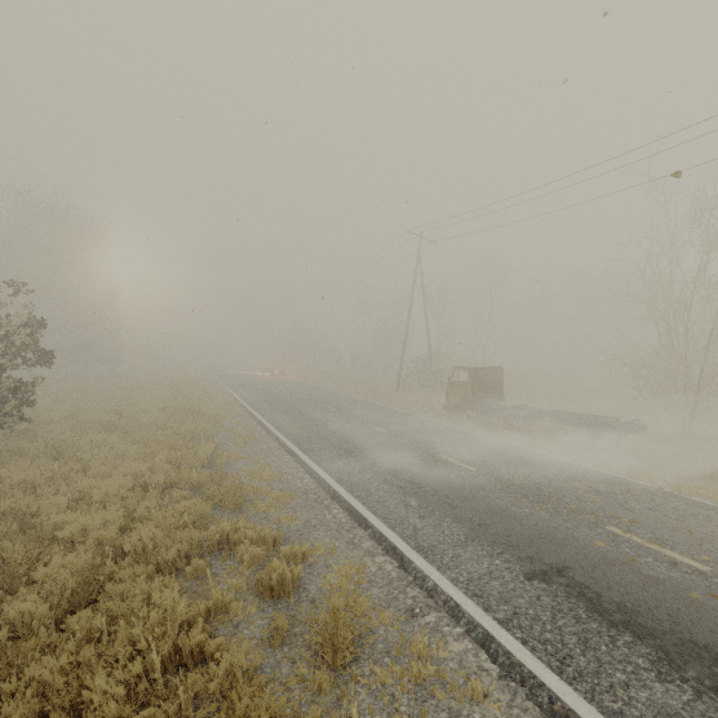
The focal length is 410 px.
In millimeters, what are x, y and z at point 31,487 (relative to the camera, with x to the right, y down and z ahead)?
(-7370, 2894, 9253)

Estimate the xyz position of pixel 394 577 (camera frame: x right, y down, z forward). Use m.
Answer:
(0.50, 3.16, 6.16)

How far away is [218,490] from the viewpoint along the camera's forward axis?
9004 mm

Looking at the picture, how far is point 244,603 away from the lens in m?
5.48

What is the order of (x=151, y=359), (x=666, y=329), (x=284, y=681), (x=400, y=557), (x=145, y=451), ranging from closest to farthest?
1. (x=284, y=681)
2. (x=400, y=557)
3. (x=145, y=451)
4. (x=666, y=329)
5. (x=151, y=359)

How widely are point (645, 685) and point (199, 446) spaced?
39.1 feet

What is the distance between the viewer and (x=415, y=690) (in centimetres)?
424

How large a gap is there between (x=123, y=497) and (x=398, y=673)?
6752 mm

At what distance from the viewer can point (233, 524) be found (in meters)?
6.88

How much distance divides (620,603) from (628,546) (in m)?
1.78

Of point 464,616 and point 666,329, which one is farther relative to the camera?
point 666,329

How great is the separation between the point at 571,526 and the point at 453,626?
354 centimetres

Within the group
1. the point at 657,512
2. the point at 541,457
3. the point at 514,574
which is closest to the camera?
the point at 514,574

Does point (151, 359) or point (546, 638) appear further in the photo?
point (151, 359)

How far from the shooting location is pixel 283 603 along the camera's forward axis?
18.1 ft

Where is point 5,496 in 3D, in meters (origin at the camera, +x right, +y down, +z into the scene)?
(-6.80, 2.65, 7.91)

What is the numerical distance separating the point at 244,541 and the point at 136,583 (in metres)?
1.59

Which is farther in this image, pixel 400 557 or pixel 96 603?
pixel 400 557

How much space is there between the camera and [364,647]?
4.52 m

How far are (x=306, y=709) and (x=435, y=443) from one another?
1011cm
